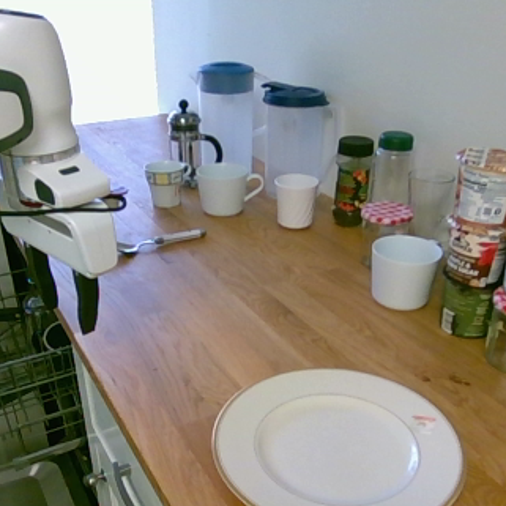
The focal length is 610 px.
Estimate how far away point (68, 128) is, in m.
0.645
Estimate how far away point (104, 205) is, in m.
0.654
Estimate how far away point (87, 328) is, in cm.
74.9
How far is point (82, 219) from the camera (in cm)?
63.5
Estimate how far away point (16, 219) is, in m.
0.740
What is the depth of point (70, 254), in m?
0.676
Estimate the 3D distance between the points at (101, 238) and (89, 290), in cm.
8.7
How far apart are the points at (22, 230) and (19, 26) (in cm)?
24.0
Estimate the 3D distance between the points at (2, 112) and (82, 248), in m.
0.148
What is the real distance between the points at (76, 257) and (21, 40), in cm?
21.5
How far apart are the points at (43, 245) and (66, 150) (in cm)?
12.0
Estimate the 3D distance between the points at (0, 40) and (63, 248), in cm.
21.1
